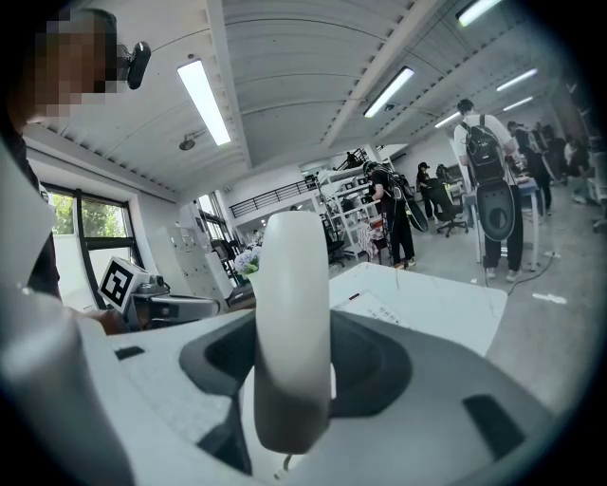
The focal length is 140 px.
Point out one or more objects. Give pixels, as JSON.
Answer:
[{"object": "handset", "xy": [291, 322]}]

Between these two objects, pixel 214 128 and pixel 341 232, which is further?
pixel 341 232

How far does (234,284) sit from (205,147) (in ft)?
11.298

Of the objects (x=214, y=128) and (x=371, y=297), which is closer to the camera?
(x=371, y=297)

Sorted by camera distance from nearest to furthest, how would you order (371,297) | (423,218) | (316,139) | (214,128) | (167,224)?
(371,297) → (214,128) → (423,218) → (167,224) → (316,139)

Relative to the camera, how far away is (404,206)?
152.6cm

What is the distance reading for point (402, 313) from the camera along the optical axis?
1.111 ft

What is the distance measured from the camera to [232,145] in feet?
6.905

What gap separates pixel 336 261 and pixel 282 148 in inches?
107.88

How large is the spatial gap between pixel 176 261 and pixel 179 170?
5.462 feet

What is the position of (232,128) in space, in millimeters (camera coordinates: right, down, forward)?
(-980, -1713, 1711)

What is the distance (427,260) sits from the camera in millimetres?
1634

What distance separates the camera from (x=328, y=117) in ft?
7.341

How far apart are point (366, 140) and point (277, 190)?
3.027 metres

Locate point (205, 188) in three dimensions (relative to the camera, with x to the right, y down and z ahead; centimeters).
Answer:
(-201.6, -117.5, 269.7)

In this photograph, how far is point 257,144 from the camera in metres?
2.406

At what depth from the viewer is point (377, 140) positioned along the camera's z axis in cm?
337.7

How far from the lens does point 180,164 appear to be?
1.868m
